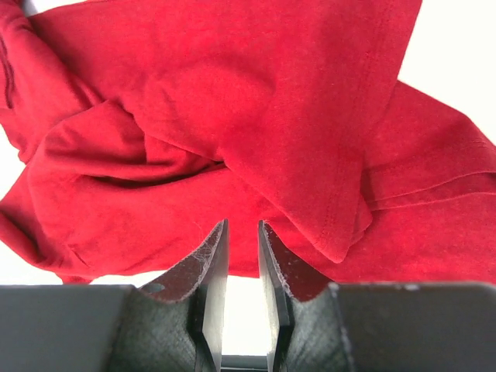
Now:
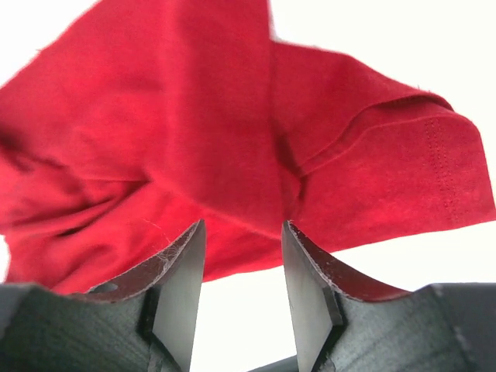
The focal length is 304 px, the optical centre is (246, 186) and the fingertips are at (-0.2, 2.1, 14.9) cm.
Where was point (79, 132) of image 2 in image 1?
[161, 87]
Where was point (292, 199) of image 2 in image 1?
[360, 228]
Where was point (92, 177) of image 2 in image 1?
[159, 137]
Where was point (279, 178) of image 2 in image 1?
[357, 207]
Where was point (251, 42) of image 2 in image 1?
[378, 76]
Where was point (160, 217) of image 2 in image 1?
[220, 206]
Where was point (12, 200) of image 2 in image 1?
[58, 126]
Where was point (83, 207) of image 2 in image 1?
[137, 161]
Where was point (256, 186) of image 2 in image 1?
[337, 209]
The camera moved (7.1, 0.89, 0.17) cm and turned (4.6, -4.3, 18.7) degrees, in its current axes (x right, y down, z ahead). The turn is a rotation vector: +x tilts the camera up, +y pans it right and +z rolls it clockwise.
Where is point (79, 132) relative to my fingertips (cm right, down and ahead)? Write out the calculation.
Match in image 1: (161, 87)
Lens distortion: small
With the camera's turn undone = (161, 87) rotated by (-4.6, 4.3, -18.7) degrees = (164, 142)
Shift in x = 164 - 79 = 85 px
Pixels from centre = 164 - 246 = -82 px
Depth = (focal length × move right - pixels from centre × move ahead) / shift = (304 × 7.1 - (-82) × 0.17) / 85 = (2158.4 - (-13.94)) / 85 = 2172.34 / 85 = 25.6 cm
Right of the camera ≈ -14.3 cm
Down from the camera ≈ -4.6 cm
From the fingertips = (right, down, depth) - fingertips = (-14.3, -4.6, 25.6) - (-0.2, 2.1, 14.9) = (-14.1, -6.7, 10.7) cm
Would closing now pinch that exact spot? no
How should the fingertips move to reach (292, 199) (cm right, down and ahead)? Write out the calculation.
Match in image 1: (360, 228)
Lens distortion: small
With the camera's turn undone = (360, 228) rotated by (-4.6, 4.3, -18.7) degrees = (400, 210)
Shift in x = 400 - 292 = 108 px
Pixels from centre = 400 - 246 = 154 px
Depth = (focal length × move right - pixels from centre × move ahead) / shift = (304 × 7.1 - 154 × 0.17) / 108 = (2158.4 - 26.18) / 108 = 2132.22 / 108 = 19.7 cm
Right of the camera = (x - centre x) × depth / focal length = (292 - 246) × 19.7 / 304 = 3.0 cm
Down from the camera = (y - centre y) × depth / focal length = (199 - 186) × 19.7 / 304 = 0.8 cm
From the fingertips = (right, down, depth) - fingertips = (3.0, 0.8, 19.7) - (-0.2, 2.1, 14.9) = (3.2, -1.3, 4.8) cm
Would closing now pinch that exact spot? no
